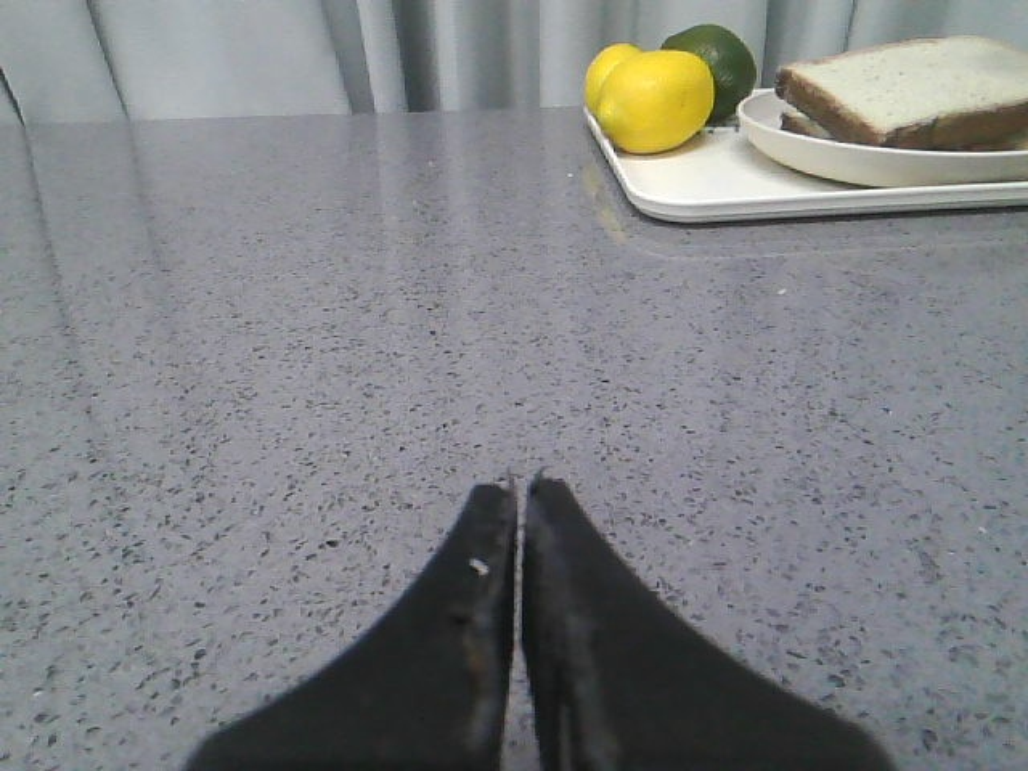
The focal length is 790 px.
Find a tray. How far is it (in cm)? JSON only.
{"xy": [712, 180], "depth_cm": 47.3}
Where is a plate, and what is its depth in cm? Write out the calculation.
Pixel: (858, 164)
Edges: (740, 120), (996, 181)
Size in pixels = sqrt((996 - 740)**2 + (181 - 120)**2) = 263 px
True size ~ 14.0 cm
Distance = focal length * true size / size in pixels = 790 * 14.0 / 263 = 42.1 cm
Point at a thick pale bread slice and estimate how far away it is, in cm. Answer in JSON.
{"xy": [934, 92], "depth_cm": 44.5}
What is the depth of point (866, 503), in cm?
21.3
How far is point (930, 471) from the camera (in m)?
0.222
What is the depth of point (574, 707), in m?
0.071
